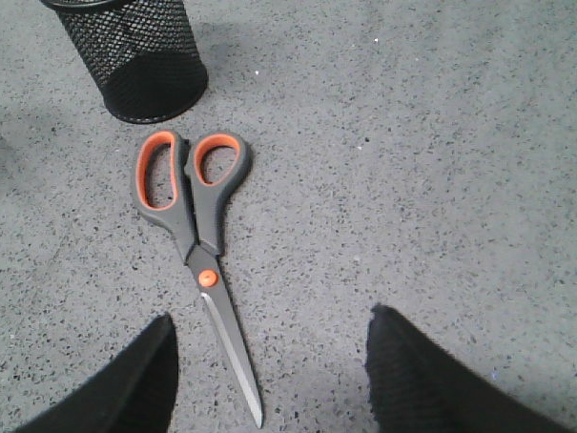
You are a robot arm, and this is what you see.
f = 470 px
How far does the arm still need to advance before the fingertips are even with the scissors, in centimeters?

16.6 centimetres.

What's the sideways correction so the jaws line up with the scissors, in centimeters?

Left 4.9 centimetres.

